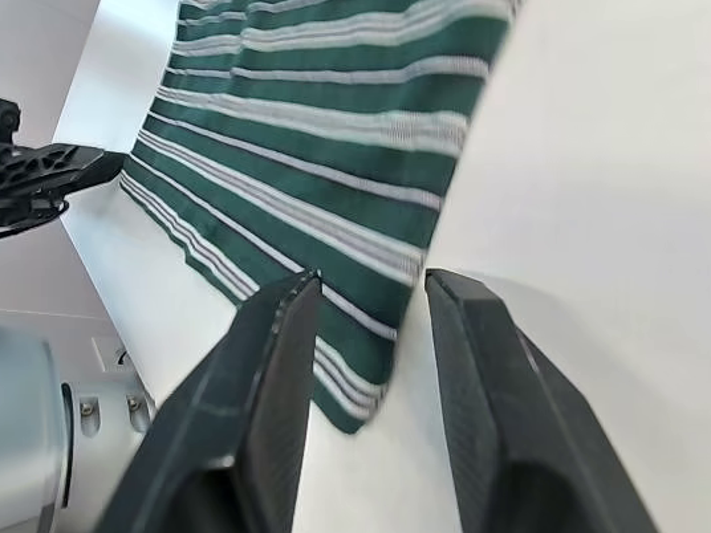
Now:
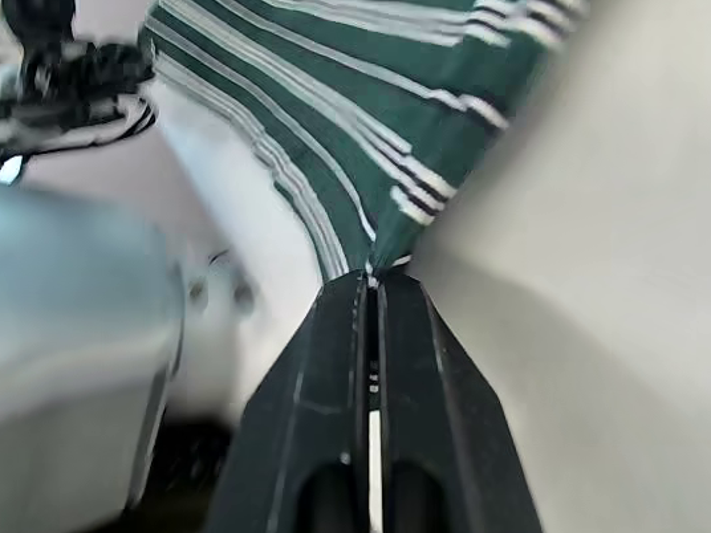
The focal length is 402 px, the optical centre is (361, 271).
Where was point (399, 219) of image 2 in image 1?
moved
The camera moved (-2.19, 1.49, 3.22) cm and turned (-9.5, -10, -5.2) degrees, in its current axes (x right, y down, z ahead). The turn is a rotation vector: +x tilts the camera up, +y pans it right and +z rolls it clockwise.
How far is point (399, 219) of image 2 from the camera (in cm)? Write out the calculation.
Same point in image 1: it moved, so can't triangulate
Estimated depth ~ 9.6 cm
